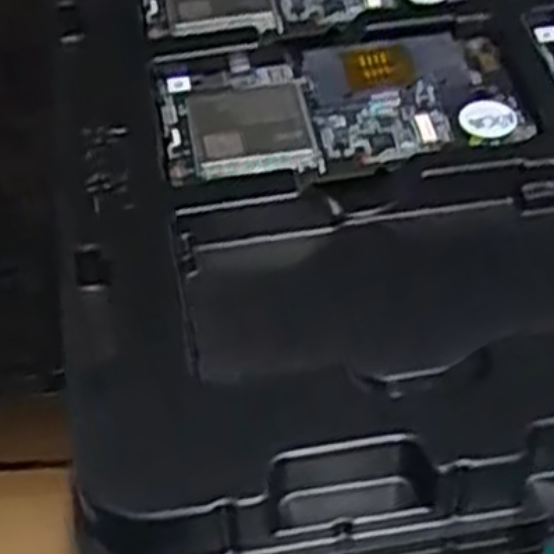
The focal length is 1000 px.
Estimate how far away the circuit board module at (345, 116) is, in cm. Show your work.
Opposite edges: (164, 128), (513, 89)
Actual size ≈ 12.6 cm
Size in the image = √((513 − 164)² + (128 − 89)²) = 351 px
Distance from the camera = focal length × actual size / size in the image = 1000 × 12.6 / 351 = 35.9 cm
